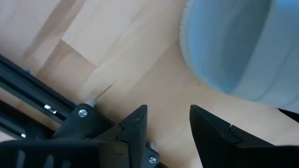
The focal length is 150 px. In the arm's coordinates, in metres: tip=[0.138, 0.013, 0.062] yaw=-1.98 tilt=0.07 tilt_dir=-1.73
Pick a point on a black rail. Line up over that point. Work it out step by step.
Black rail: pixel (32, 100)
Where the gripper would land: (155, 79)
Offset right in the image ≈ -0.136 m
Offset up in the image ≈ -0.014 m
Image right, in the arm's axes = (cos(yaw), sin(yaw)) = (cos(-1.98), sin(-1.98)) = (-0.398, -0.917)
Image up, in the arm's axes = (-sin(yaw), cos(yaw)) = (0.917, -0.398)
Move = offset right · image right + offset up · image up = -0.136 · (-0.398, -0.917) + (-0.014) · (0.917, -0.398) = (0.041, 0.130) m
Goal = tip + move = (0.138, 0.013) + (0.041, 0.130) = (0.179, 0.143) m
Length of the move = √(0.041² + 0.130²) = 0.136 m
Lined up before the move (within 0.02 m)? 0.136 ≥ 0.02, so no
